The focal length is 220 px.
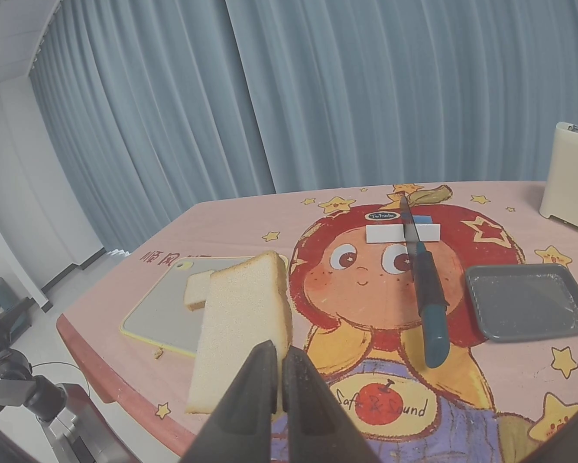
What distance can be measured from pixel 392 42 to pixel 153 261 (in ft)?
3.65

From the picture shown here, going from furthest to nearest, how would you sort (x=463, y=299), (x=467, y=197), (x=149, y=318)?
(x=467, y=197)
(x=149, y=318)
(x=463, y=299)

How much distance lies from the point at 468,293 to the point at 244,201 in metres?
0.60

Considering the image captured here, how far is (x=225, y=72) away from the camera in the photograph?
3.068 ft

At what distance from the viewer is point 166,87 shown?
1.12 m

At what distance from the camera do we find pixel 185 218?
687 millimetres

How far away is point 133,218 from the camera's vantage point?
197.7cm

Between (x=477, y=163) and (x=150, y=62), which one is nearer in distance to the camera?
(x=477, y=163)

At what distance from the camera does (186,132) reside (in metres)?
1.25

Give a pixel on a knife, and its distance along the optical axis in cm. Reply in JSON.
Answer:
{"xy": [425, 290], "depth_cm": 18.0}

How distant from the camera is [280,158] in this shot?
3.653 feet

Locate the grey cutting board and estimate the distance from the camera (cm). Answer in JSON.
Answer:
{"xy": [155, 319], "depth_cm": 30.7}

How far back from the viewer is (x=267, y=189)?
124.3cm

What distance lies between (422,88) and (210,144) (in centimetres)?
112.1

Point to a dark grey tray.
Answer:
(529,303)

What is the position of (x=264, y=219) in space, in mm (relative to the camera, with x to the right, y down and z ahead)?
(-58, -27, 529)

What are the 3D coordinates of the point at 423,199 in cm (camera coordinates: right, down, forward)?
(28.7, -6.8, 43.7)

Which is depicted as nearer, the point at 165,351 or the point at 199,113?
the point at 165,351

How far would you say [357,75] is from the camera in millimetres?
804

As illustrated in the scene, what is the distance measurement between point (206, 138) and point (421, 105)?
3.701 feet
